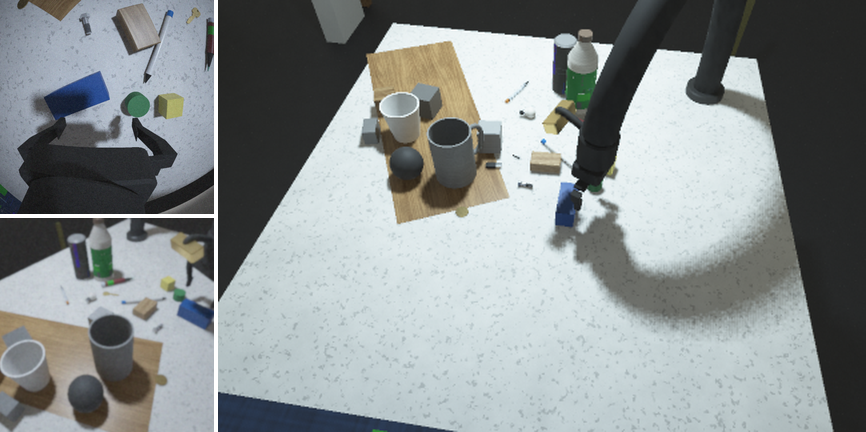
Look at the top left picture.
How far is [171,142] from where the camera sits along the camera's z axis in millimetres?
219

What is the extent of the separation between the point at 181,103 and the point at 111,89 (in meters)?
0.11

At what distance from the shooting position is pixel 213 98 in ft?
0.61

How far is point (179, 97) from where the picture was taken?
155 millimetres

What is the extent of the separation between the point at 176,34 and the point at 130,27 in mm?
87

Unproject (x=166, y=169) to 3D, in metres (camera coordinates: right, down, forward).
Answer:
(0.151, 0.162, 0.251)

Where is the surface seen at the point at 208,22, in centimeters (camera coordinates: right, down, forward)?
(19.3, -16.1, 12.7)

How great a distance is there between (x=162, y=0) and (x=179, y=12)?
0.117ft

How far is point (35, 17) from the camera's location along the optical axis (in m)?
0.13

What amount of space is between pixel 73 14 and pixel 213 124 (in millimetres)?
368

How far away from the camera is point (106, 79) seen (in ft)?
0.57

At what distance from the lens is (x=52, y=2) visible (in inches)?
4.87

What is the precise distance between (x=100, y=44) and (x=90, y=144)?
169 mm

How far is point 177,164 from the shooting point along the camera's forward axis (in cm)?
24.7

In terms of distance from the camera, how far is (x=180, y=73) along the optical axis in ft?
0.56

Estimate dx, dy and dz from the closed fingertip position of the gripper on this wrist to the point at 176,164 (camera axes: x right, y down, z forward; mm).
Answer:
(188, 128, 99)

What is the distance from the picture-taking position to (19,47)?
146mm

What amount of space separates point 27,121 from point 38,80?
0.09 m

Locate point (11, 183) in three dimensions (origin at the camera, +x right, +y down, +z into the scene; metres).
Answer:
(-0.368, 0.293, 0.287)
